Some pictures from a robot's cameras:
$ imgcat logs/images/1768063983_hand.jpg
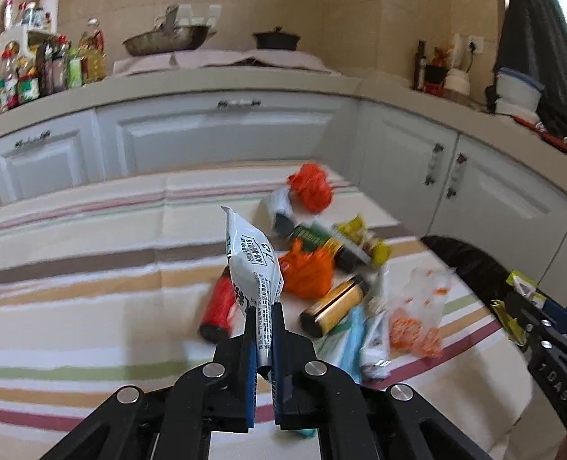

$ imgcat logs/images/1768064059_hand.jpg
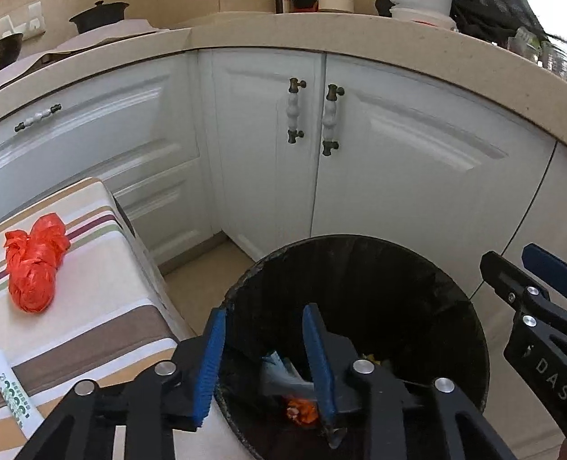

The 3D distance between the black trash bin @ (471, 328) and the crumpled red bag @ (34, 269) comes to 40 centimeters.
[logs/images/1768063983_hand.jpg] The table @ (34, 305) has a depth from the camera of 17 centimeters.
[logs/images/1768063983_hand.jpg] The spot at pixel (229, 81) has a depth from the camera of 66 centimeters.
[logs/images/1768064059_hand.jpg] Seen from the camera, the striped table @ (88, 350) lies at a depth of 13 centimeters.
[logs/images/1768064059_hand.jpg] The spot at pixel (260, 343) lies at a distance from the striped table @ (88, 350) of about 21 centimeters.
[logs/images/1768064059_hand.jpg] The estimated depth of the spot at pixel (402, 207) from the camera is 40 centimeters.
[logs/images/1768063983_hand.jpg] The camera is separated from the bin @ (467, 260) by 46 centimeters.
